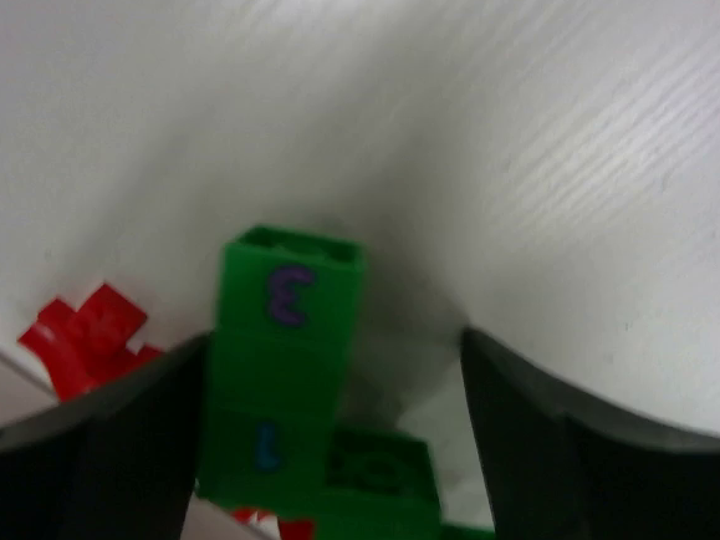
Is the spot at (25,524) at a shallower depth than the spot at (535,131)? Yes
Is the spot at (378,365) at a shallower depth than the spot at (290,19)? No
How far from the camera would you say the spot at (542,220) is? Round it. Approximately 13cm
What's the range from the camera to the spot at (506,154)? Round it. Approximately 13cm
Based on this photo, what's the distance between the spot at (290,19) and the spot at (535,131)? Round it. Approximately 7cm
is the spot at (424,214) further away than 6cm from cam Yes
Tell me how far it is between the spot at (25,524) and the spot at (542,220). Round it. Approximately 13cm
